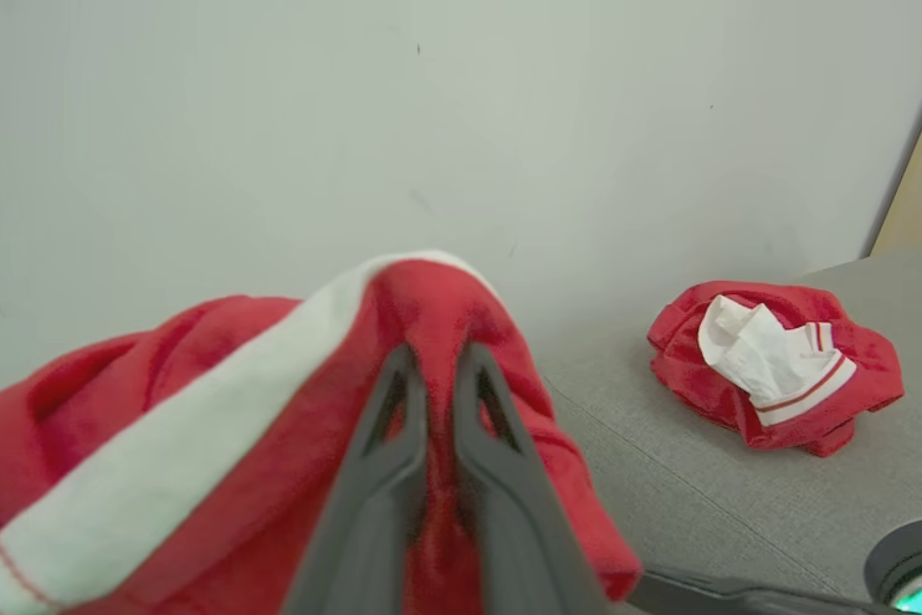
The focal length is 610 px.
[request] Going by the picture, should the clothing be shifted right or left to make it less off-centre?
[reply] left
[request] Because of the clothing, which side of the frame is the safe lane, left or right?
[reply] left
